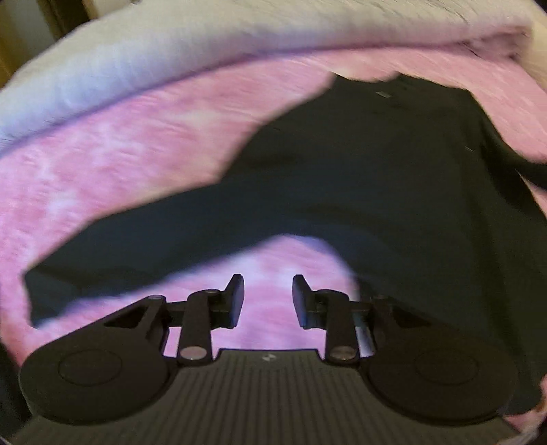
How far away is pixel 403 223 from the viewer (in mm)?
254

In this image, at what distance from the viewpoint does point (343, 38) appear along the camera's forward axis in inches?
17.41

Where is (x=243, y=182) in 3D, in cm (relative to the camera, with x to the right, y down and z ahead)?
(-3.3, -5.0, 28.3)

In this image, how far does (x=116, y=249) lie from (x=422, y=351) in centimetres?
30.6

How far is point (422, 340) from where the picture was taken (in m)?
0.060

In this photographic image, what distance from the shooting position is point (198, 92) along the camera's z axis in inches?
14.78

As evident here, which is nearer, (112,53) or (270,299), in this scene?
(270,299)

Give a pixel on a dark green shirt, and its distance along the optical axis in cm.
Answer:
[392,178], 27.8 cm

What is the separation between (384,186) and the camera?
0.274 m

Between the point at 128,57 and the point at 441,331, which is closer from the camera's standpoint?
the point at 441,331

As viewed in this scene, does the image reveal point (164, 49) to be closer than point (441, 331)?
No

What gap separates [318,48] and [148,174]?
41.4 cm

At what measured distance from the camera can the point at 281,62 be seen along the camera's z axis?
404 millimetres

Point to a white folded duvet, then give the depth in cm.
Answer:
(170, 61), 38.7 cm

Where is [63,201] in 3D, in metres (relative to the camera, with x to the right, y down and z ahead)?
(-0.328, -0.041, 0.299)

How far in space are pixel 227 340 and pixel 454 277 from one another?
246 mm

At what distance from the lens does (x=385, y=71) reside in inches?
15.38

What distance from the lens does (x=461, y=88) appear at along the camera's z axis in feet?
1.199

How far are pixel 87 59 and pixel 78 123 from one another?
13.4cm

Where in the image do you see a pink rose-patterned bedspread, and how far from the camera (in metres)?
[102, 164], 0.323 metres
